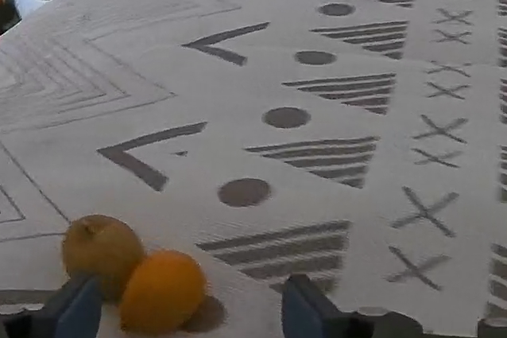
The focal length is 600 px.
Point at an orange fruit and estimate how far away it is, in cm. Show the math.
Location: (161, 292)
Opposite edges: (128, 280), (199, 311)
Span in pixels = √((199 - 128)² + (311 - 280)²) = 77 px
Actual span ≈ 2.3 cm
Distance = focal length · actual span / span in pixels = 600 · 2.3 / 77 = 17.9 cm
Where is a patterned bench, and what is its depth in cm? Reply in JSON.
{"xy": [411, 110], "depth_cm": 23.0}
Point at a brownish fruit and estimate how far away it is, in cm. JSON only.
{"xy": [103, 246], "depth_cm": 18.7}
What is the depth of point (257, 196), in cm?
21.0
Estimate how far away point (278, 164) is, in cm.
22.2
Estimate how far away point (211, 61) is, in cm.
29.1
